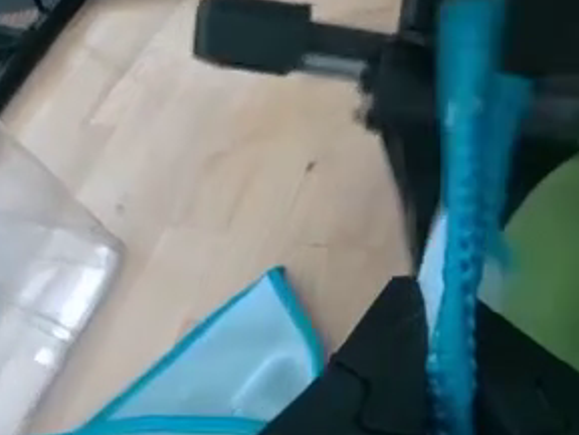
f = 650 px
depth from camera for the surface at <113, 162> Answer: 44.0 cm, roughly.
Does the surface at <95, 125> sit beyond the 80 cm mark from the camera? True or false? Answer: false
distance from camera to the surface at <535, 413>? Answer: Depth: 6.1 cm.
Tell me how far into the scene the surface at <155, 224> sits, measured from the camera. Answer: Close to 38.1 cm.
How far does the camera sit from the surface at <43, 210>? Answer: Its depth is about 36.0 cm.
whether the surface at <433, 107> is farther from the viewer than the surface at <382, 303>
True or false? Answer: true
